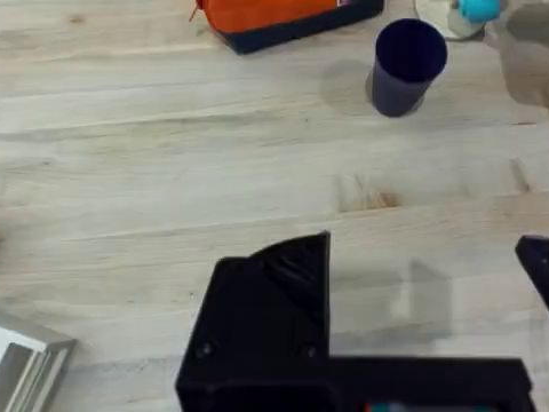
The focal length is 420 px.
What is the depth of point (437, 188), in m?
0.510
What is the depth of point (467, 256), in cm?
49.4
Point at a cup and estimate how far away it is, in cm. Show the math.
Location: (410, 66)
Opposite edges: (373, 105), (429, 25)
Size in the image = √((429 - 373)² + (105 - 25)²) = 98 px
True size ≈ 11.1 cm
Distance = focal length × true size / size in the image = 420 × 11.1 / 98 = 47.6 cm
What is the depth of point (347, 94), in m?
0.530
